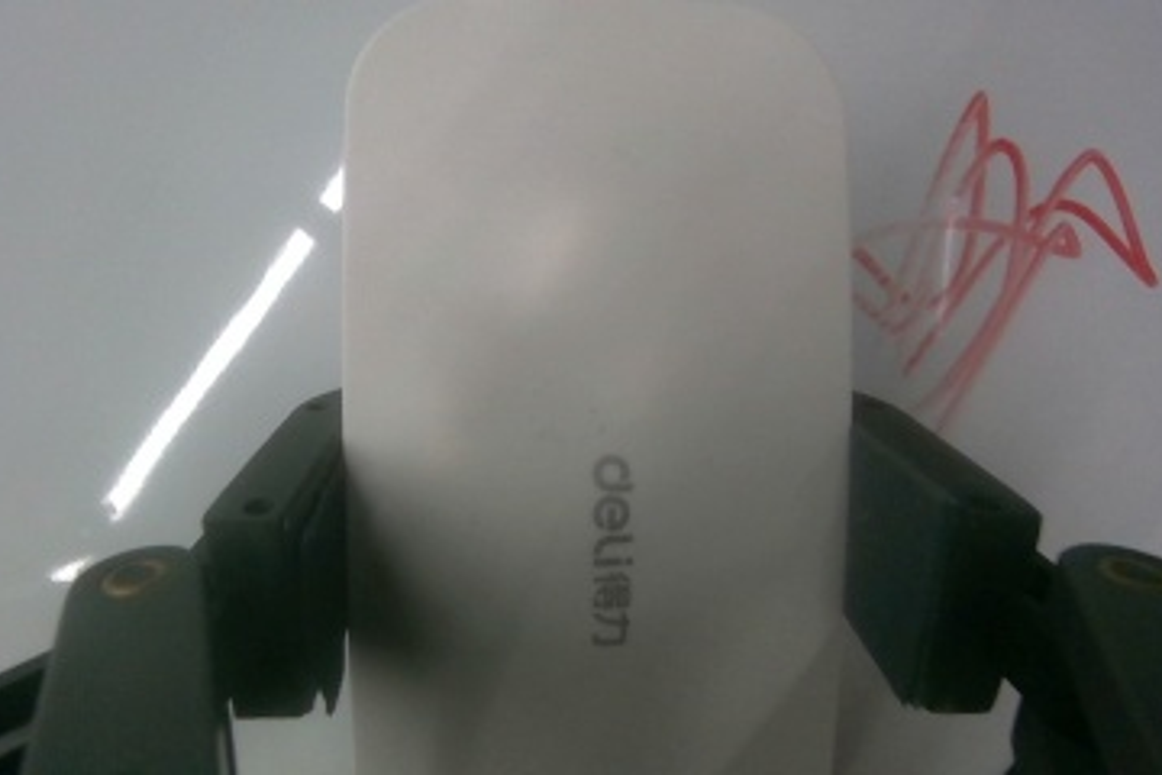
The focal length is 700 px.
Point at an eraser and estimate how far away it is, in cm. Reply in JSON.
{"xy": [595, 369], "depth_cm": 8.1}
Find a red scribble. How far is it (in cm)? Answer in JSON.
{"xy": [1002, 227], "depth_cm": 11.6}
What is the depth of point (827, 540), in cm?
8.4
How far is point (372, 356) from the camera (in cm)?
8.2
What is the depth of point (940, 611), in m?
0.069
